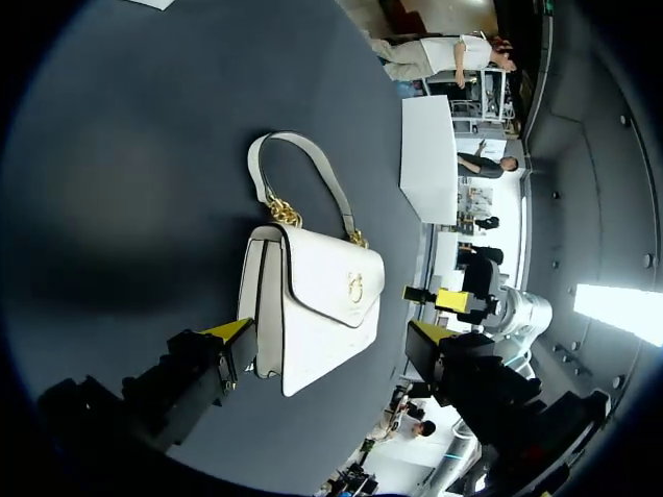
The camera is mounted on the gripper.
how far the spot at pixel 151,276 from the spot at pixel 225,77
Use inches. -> 6.6 inches
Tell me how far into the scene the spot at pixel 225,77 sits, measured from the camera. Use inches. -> 5.1 inches
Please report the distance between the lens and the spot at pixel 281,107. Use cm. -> 19.0 centimeters
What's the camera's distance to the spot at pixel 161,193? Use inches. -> 4.4 inches
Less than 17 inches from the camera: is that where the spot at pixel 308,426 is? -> yes
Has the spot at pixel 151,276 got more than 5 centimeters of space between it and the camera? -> yes
